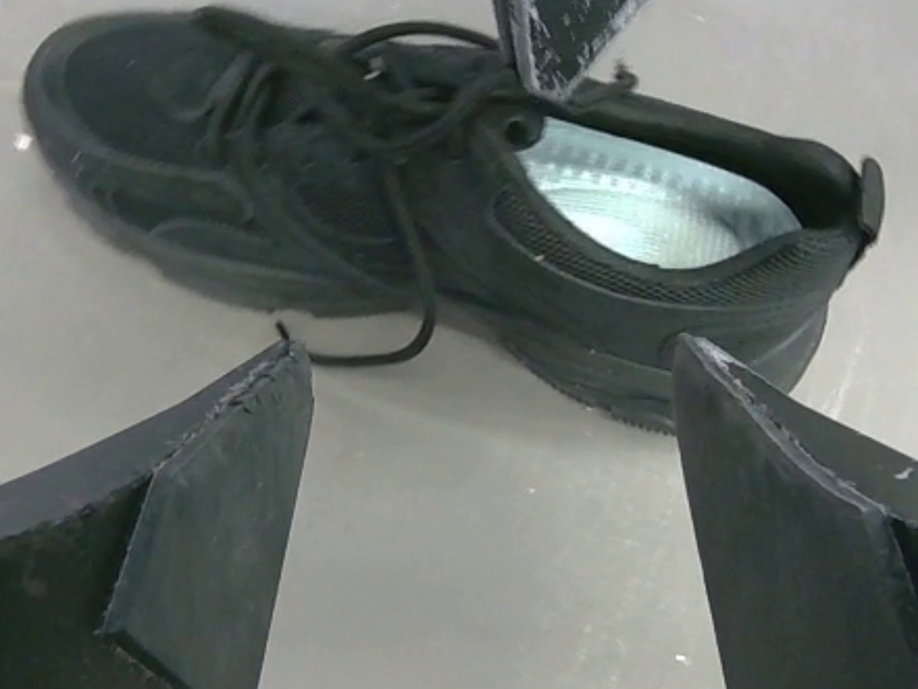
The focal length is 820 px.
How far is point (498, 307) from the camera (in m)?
0.24
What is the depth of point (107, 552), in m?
0.07
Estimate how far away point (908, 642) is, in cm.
6.4
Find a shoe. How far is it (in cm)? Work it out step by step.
Pixel: (290, 169)
Edge pixels: (33, 125), (837, 284)
Span in the image = √((837 - 33)² + (284 - 125)²) = 820 px
Actual span ≈ 25.0 cm
Distance from the camera = focal length · actual span / span in the image = 820 · 25.0 / 820 = 25.0 cm
